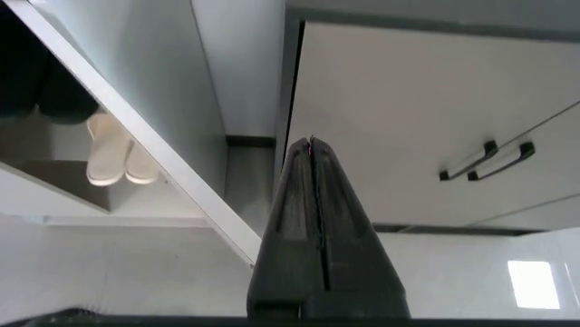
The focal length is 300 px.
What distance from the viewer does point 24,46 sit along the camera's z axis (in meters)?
0.439

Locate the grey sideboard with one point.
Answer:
[409,108]

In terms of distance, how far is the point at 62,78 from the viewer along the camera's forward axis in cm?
43.9

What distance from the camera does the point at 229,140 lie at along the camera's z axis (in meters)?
1.149

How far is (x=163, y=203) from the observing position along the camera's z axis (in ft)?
2.977

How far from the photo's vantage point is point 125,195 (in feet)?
2.969

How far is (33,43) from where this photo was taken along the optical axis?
43.9 centimetres
